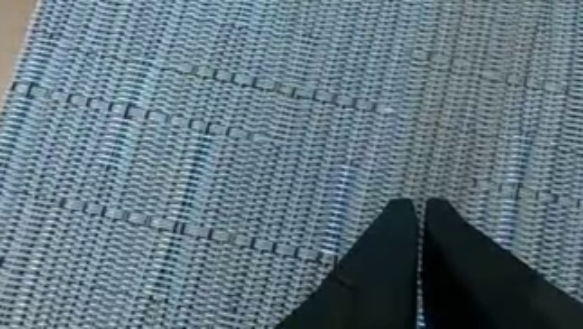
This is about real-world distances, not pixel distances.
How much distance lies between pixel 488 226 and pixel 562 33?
0.163ft

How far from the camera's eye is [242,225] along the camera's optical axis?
12.1cm

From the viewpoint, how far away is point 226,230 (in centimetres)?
12.1

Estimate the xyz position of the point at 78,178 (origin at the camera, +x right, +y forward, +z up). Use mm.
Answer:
(-43, 126, -3)

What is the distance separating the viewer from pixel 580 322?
6.1 cm

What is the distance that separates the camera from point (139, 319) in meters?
0.120

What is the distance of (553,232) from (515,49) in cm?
4.2

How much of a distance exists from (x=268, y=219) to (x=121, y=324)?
3.4 cm

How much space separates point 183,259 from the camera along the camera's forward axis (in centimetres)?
12.1

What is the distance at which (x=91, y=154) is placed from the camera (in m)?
0.126

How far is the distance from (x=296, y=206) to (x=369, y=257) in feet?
0.131

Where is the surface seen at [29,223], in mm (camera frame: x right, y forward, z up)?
(-52, 125, -12)

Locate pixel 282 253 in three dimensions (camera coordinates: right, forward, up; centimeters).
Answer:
(-0.1, 11.9, -1.8)

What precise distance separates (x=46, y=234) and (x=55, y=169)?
13 mm

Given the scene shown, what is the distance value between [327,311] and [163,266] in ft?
0.204

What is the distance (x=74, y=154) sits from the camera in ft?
0.415

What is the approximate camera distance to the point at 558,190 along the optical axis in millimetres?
118

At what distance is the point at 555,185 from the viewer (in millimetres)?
118
